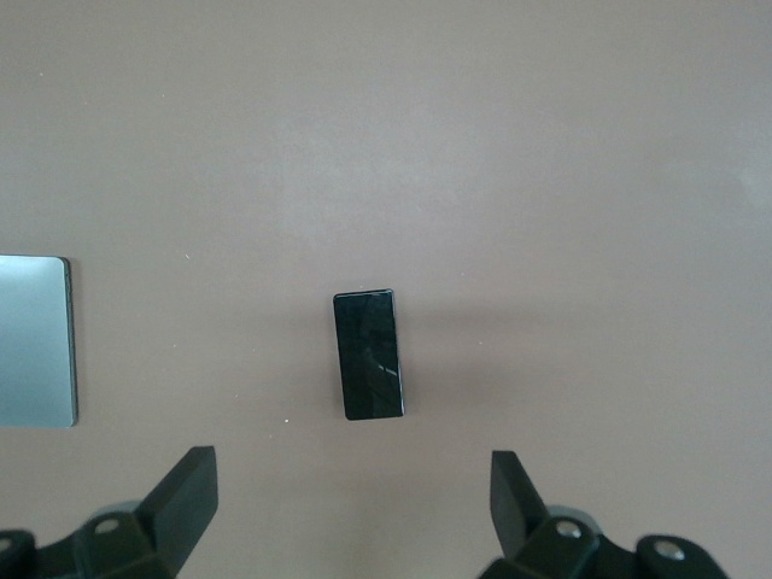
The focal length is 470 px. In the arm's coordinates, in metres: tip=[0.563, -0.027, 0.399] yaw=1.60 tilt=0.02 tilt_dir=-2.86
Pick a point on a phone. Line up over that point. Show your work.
Phone: pixel (366, 326)
Where the gripper would land: (378, 309)
Offset right in the picture ≈ -0.016 m
Offset up in the picture ≈ -0.020 m
Picture right, in the arm's axes = (cos(yaw), sin(yaw)) = (cos(1.60), sin(1.60)) = (-0.029, 1.000)
Picture up, in the arm's axes = (-sin(yaw), cos(yaw)) = (-1.000, -0.029)
Move = offset right × picture right + offset up × picture up = -0.016 × (-0.029, 1.000) + (-0.020) × (-1.000, -0.029) = (0.020, -0.015) m
Target = tip + move = (0.563, -0.027) + (0.020, -0.015) = (0.583, -0.042) m
Distance to move = √(0.020² + (-0.015)²) = 0.025 m
Already lined up (within 0.02 m)? 0.025 ≥ 0.02, so no
